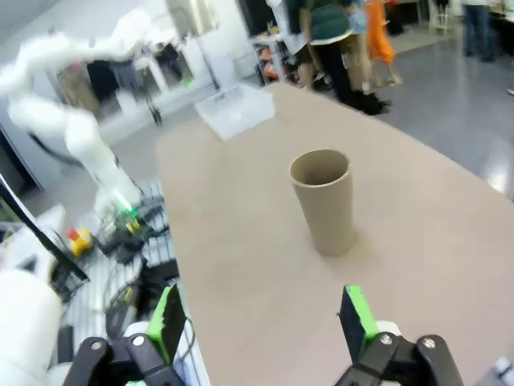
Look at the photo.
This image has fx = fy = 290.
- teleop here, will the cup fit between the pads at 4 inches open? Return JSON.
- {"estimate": true}
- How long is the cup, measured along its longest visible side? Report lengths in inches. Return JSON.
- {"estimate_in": 6.6}
